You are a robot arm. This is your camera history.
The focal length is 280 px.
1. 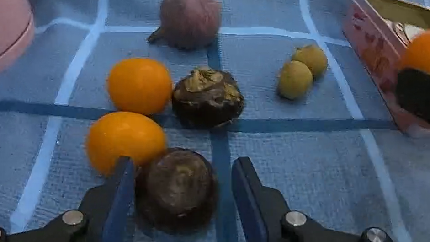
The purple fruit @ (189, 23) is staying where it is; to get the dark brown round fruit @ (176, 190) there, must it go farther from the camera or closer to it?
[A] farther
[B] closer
A
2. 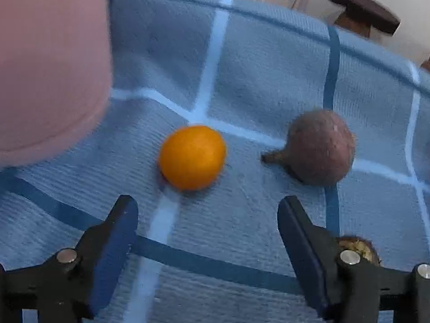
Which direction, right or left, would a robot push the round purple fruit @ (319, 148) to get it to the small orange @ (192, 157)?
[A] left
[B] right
A
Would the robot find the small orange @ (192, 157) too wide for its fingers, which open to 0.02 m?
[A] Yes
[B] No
A
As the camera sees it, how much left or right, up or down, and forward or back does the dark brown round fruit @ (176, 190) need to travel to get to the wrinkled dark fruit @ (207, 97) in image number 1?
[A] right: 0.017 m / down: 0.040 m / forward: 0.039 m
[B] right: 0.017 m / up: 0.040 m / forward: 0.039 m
B
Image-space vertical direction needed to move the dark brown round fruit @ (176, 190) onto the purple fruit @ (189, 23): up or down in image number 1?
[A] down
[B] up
B
